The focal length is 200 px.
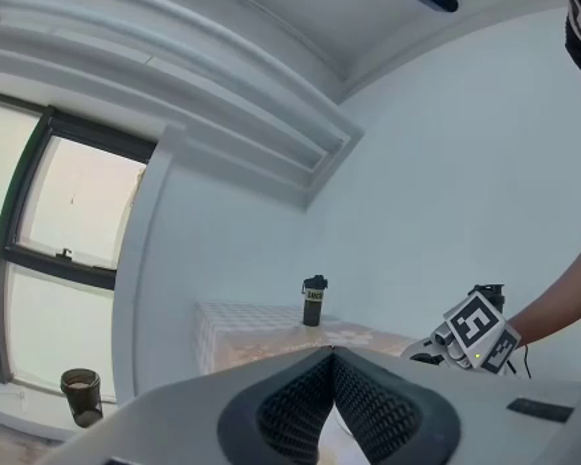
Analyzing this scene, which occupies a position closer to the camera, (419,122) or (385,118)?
(419,122)

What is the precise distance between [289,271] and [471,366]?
1.283 meters

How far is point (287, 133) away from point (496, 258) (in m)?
1.391

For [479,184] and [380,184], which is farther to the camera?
[380,184]

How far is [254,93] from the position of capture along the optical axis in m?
1.028

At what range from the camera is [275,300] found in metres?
1.321

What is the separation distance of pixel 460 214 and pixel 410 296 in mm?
390

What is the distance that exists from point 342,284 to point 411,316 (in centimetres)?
41.6

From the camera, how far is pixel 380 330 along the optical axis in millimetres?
764

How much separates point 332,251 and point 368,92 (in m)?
1.201

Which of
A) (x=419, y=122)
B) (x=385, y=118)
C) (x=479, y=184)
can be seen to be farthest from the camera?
(x=385, y=118)

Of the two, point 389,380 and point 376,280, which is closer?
point 389,380

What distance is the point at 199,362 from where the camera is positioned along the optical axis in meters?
0.745

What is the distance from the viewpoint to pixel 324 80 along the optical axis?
1651mm

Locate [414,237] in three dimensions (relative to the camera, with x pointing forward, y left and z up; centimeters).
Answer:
(73.7, -52.0, -1.6)

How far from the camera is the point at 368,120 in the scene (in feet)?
3.815

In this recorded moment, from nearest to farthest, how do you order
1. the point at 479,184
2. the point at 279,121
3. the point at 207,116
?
the point at 479,184, the point at 207,116, the point at 279,121

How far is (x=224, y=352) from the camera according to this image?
19.69 inches

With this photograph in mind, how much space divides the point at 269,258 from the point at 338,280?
1.649 ft

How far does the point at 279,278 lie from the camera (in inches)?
53.40

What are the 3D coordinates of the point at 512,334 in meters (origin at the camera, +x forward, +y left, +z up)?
(0.128, -0.256, -0.122)

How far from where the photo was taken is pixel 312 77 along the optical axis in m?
1.566

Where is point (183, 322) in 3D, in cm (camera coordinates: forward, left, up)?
(102.2, 60.3, -47.6)
